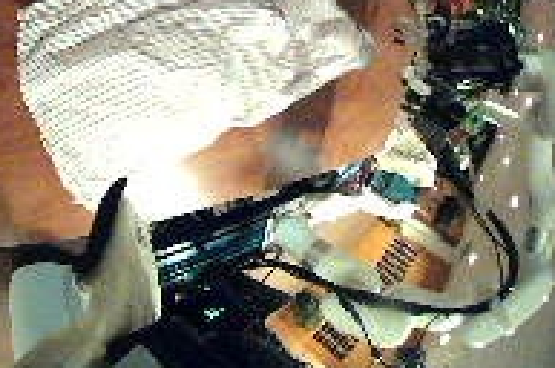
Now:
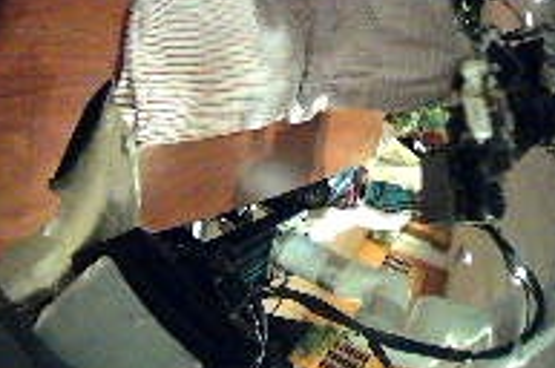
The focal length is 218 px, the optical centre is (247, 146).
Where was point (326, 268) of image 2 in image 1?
[310, 250]
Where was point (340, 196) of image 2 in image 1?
[346, 182]
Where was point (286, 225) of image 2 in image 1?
[284, 208]
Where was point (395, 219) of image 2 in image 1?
[399, 208]
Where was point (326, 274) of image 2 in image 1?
[309, 257]
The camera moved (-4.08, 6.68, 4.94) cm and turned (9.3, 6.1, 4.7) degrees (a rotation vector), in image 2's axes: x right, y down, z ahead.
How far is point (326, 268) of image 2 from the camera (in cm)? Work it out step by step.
Same point in image 1: (310, 250)
Lens distortion: too large to triangulate
Depth ≈ 41.6 cm
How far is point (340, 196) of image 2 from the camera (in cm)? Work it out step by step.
Same point in image 1: (346, 182)
Lens distortion: too large to triangulate
Depth ≈ 92.9 cm
